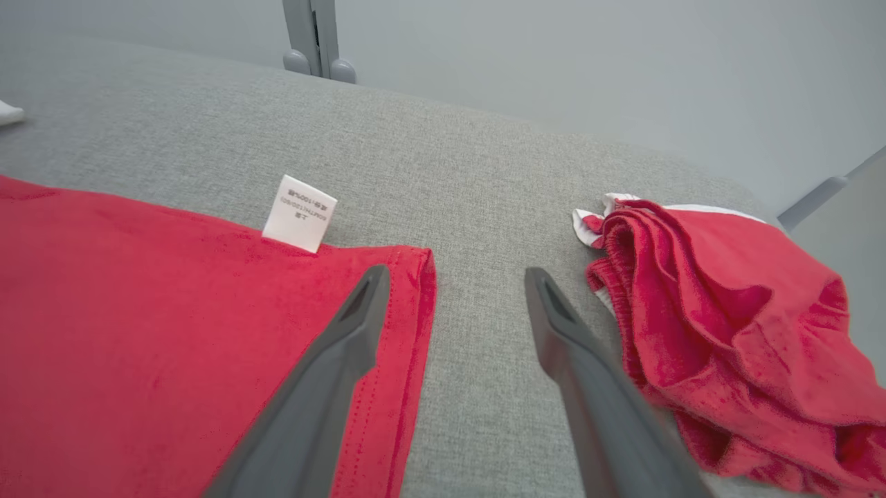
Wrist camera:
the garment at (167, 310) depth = 141 millimeters
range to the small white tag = 159 millimeters
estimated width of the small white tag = 26 millimeters
